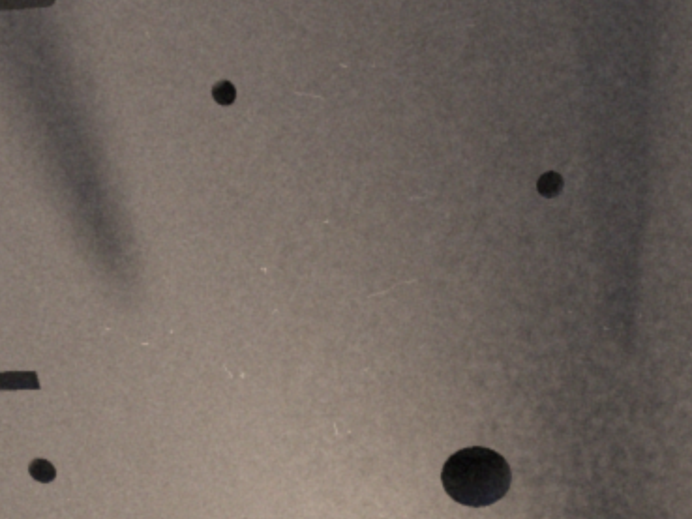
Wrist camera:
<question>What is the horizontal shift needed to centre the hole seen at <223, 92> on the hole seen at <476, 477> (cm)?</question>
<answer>9.4</answer>
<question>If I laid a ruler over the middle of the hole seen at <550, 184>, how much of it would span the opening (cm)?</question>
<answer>0.5</answer>
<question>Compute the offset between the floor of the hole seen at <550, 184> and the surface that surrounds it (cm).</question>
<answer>0.5</answer>
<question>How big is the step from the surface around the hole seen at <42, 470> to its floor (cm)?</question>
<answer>0.4</answer>
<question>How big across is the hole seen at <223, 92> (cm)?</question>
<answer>0.5</answer>
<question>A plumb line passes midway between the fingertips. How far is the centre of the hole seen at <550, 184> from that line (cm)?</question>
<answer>6.7</answer>
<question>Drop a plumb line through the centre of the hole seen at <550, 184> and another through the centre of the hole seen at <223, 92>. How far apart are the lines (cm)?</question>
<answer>6.3</answer>
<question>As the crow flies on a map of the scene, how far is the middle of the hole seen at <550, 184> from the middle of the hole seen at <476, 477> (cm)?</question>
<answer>6.5</answer>
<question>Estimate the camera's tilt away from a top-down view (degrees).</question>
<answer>17</answer>
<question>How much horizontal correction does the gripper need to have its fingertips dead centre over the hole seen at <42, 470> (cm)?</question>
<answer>8.6</answer>
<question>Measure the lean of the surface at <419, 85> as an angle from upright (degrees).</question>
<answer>90</answer>
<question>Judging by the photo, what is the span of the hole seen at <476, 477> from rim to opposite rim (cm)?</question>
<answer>1.6</answer>
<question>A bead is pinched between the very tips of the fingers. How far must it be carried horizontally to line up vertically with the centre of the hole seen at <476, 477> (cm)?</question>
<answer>1.4</answer>
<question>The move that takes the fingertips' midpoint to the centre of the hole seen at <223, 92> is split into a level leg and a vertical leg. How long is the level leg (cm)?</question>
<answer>8.6</answer>
